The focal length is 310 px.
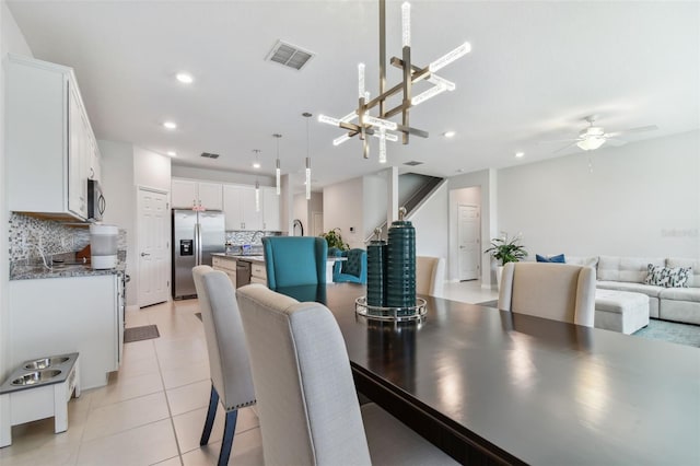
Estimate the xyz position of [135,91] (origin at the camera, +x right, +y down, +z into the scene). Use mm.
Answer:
(-2246, -1480, 3277)

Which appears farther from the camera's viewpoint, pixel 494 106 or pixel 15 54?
pixel 494 106

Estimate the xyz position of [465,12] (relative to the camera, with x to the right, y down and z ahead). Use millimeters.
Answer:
(788, -1505, 2143)

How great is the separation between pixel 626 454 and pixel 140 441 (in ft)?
7.29

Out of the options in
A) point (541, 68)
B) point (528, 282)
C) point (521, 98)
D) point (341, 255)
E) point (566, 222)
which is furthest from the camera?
point (566, 222)

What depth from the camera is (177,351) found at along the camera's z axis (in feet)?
10.4

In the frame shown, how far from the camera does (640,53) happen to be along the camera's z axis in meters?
2.66

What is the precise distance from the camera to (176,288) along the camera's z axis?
588cm

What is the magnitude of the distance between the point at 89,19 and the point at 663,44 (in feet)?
14.5

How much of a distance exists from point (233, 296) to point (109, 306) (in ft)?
5.53

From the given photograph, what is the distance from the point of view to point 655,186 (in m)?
5.08

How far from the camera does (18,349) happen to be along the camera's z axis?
2.09 meters

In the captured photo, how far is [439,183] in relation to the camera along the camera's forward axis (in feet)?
27.3

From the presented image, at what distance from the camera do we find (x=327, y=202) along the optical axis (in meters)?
9.05

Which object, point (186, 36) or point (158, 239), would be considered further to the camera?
point (158, 239)

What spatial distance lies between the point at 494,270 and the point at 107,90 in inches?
289

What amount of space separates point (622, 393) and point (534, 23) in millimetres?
2564

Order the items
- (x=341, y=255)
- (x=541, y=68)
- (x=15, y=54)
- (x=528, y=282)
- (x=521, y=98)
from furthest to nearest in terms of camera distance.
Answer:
(x=341, y=255) > (x=521, y=98) > (x=541, y=68) > (x=15, y=54) > (x=528, y=282)

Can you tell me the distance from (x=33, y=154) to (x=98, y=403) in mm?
1784

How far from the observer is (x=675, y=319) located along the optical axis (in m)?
4.08

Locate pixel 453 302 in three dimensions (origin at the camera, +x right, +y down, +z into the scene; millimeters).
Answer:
(589, 396, 1788)

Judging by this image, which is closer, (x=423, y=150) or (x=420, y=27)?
(x=420, y=27)

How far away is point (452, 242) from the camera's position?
823 centimetres
